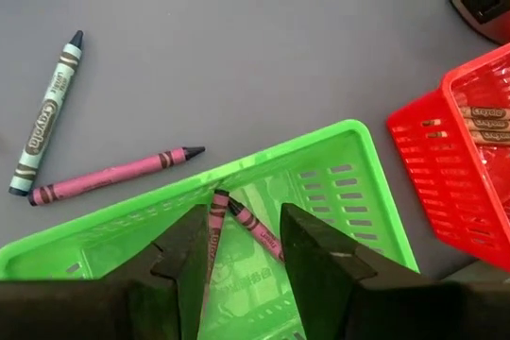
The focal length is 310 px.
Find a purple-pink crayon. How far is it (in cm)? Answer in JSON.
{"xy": [113, 174], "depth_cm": 15.7}
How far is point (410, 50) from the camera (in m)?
0.206
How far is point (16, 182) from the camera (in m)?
0.147
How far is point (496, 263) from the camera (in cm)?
15.7
